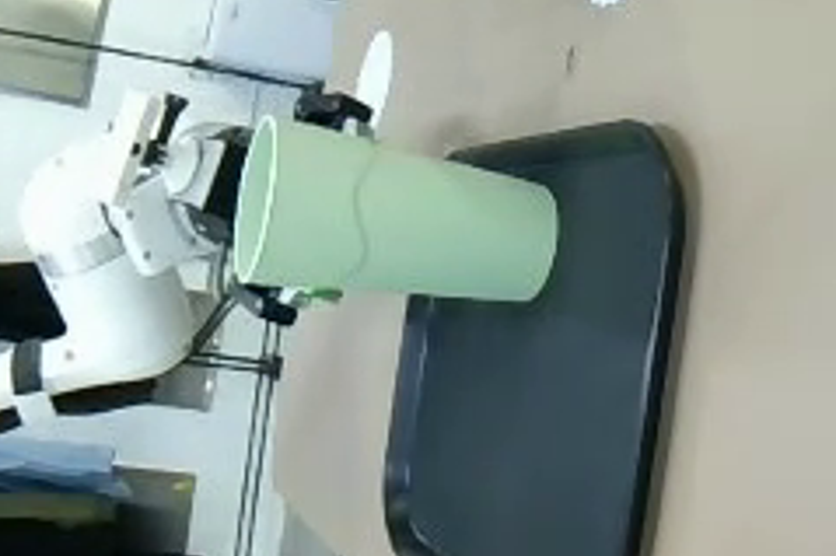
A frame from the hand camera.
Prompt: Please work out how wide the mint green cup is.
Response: Just about 6.9 centimetres.

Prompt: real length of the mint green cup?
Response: It comes to about 16.7 centimetres.

